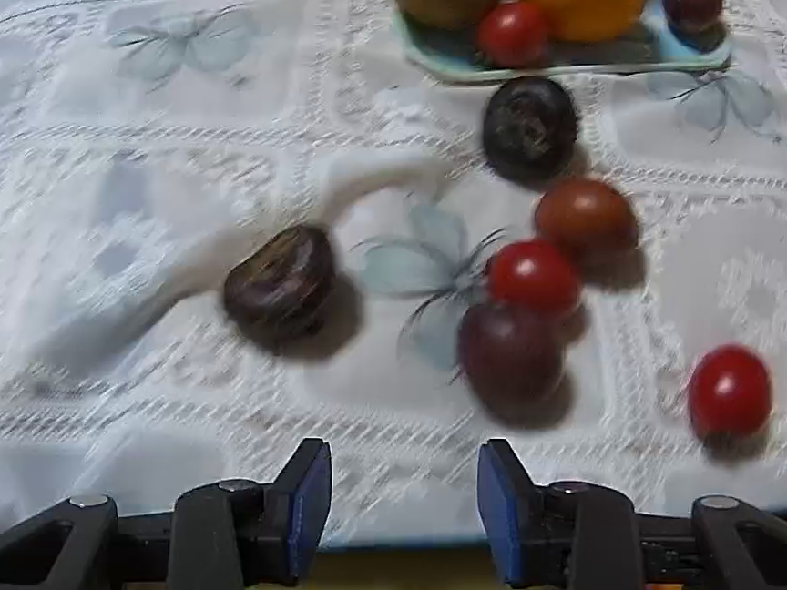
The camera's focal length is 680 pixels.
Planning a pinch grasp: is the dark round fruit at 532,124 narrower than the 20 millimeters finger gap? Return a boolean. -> False
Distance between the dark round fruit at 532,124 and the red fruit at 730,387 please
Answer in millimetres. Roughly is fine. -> ~134 millimeters.
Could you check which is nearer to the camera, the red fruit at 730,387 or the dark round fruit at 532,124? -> The red fruit.
